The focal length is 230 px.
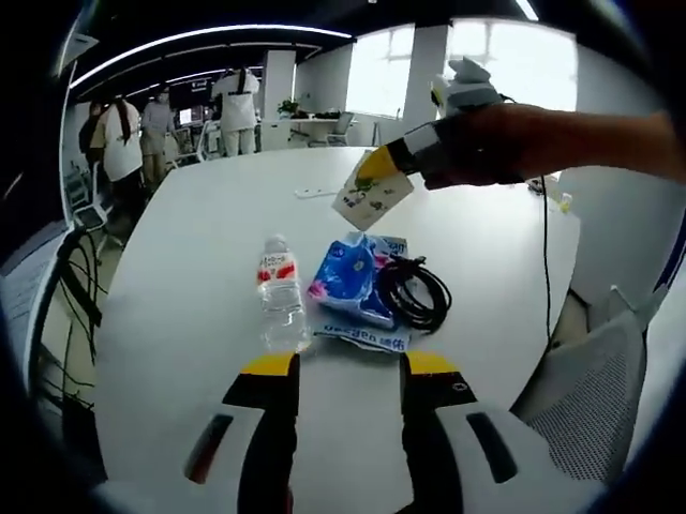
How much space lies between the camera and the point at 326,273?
0.286m

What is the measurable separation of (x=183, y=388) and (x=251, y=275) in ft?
0.612

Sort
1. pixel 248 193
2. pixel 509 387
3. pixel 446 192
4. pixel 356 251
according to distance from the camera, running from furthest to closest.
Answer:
pixel 446 192, pixel 248 193, pixel 356 251, pixel 509 387

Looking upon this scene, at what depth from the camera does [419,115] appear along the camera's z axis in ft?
8.678

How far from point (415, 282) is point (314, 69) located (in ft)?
20.832

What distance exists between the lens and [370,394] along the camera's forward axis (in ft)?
0.630

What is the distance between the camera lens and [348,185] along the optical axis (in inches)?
9.62

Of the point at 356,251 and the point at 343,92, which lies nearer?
the point at 356,251

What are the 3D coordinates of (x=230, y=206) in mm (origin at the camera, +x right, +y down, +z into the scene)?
(-279, -115, 468)

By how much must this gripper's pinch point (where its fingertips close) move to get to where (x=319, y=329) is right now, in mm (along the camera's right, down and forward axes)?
(-28, 25, 97)

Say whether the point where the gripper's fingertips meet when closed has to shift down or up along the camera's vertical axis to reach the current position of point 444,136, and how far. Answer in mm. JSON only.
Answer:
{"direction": "up", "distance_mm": 156}

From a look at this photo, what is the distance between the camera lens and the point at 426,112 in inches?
100.09

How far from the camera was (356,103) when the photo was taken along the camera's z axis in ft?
12.064

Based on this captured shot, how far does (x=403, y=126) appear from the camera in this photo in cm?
294.9

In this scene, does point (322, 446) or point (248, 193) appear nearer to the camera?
point (322, 446)

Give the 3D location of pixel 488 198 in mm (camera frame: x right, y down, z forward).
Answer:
(537, -221, 745)

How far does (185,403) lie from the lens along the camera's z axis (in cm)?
14.5

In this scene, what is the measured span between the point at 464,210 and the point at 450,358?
492 millimetres

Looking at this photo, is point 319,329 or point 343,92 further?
point 343,92

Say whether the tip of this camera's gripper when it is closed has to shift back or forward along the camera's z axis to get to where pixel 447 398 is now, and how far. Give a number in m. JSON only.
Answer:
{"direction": "back", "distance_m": 0.062}

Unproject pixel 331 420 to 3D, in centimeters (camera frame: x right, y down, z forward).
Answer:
(-1.7, 15.2, 16.7)

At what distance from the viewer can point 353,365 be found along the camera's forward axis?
21.7 centimetres

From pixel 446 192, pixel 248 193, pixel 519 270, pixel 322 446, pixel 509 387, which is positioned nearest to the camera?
pixel 322 446

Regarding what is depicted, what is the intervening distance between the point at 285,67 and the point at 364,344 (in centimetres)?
618.4

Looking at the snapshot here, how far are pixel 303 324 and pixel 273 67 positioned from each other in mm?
6060

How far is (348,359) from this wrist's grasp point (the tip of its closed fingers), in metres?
0.116

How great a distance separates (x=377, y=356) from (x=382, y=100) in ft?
13.260
